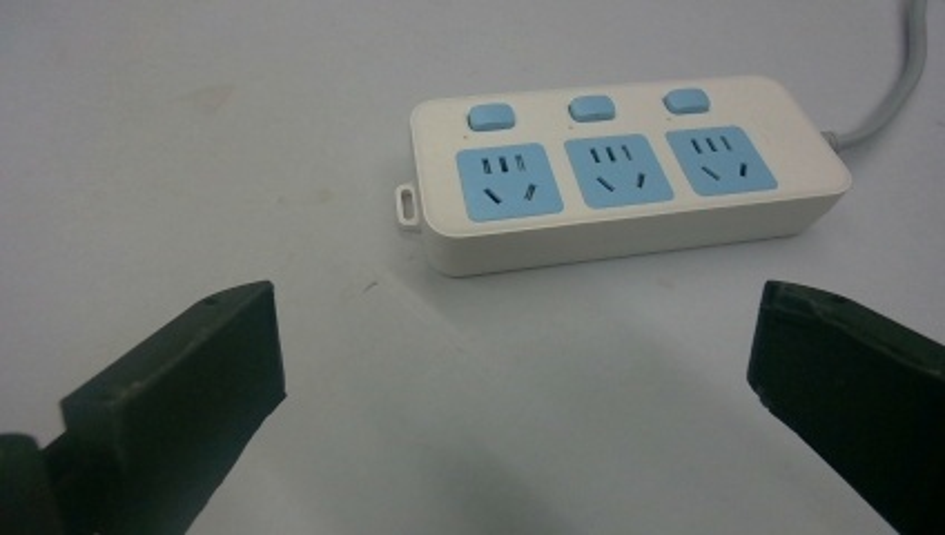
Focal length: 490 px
the power strip overall length	17.4 centimetres
the power strip observed depth	18.1 centimetres
